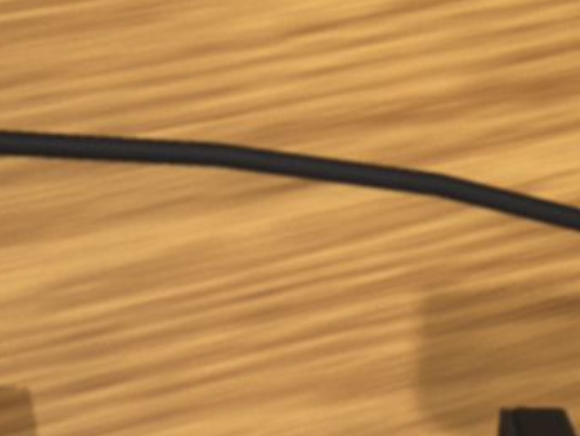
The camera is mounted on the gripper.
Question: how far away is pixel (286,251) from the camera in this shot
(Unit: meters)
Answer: 0.148 meters.

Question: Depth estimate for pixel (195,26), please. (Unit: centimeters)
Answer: 15.6 centimeters.

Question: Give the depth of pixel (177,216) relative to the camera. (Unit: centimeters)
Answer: 14.8 centimeters.

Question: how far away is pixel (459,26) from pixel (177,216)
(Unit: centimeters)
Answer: 6.5 centimeters.

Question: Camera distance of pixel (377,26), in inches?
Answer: 6.2 inches.

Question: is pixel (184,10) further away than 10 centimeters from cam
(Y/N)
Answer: Y.

